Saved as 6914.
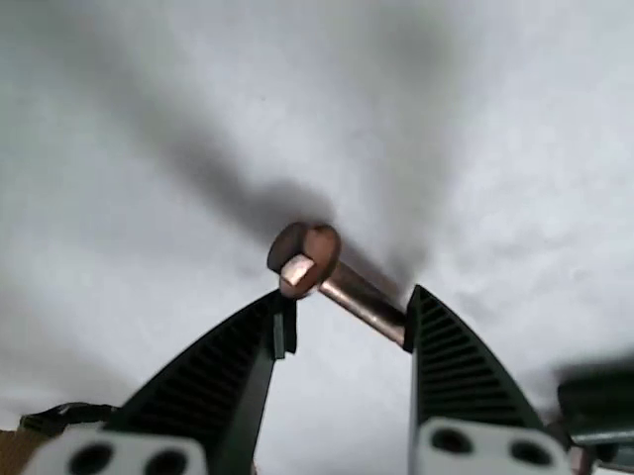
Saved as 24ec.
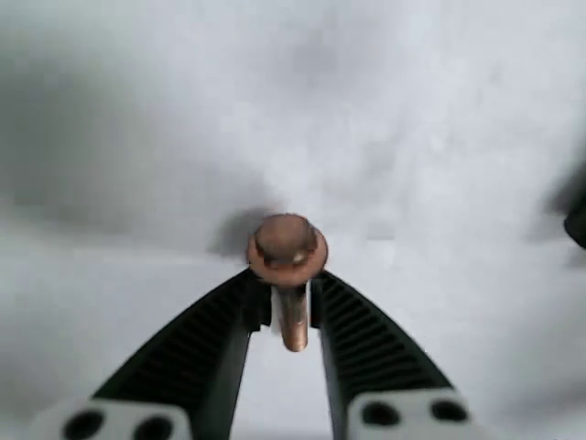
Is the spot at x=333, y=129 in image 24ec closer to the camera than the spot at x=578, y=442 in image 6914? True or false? true
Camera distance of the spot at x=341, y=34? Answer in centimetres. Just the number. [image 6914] 8.5
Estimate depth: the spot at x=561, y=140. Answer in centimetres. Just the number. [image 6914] 9.0
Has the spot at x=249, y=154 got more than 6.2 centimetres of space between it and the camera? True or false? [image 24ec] true
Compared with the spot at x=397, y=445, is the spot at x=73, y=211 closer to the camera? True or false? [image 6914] true
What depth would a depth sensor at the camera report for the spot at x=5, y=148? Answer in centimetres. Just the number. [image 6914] 12.0
